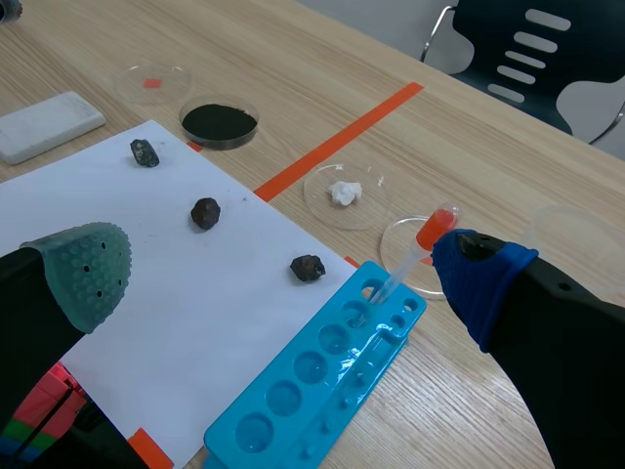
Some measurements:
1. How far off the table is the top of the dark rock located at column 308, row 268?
2.0cm.
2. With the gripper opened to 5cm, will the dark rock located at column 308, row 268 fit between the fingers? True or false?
True.
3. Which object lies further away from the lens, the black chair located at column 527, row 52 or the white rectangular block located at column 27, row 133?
The black chair.
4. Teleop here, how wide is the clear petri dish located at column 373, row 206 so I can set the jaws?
9.1cm.
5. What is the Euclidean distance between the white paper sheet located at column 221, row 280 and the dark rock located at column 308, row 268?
7.4cm.
